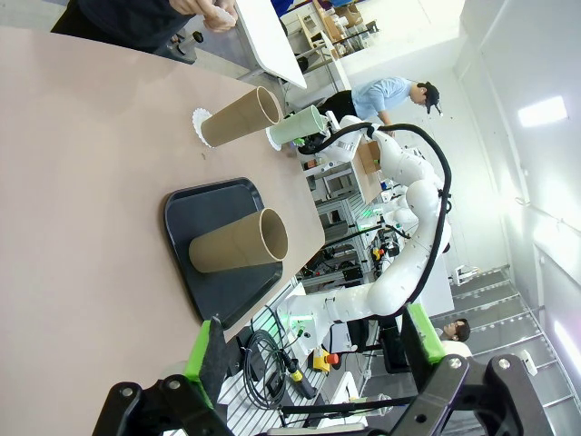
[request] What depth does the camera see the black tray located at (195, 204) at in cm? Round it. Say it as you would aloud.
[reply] Sixty-one centimetres
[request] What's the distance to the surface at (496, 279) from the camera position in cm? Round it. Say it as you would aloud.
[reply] Five hundred seventeen centimetres
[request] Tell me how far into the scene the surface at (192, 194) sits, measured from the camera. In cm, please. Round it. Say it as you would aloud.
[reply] Sixty-one centimetres
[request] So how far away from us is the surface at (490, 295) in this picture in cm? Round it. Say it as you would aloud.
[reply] Four hundred eighty-five centimetres
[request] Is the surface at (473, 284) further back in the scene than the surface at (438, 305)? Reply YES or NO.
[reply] YES
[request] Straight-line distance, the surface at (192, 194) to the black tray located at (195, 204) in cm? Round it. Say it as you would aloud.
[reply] Two centimetres
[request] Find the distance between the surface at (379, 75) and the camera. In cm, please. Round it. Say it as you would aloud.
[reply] Three hundred seventy-eight centimetres
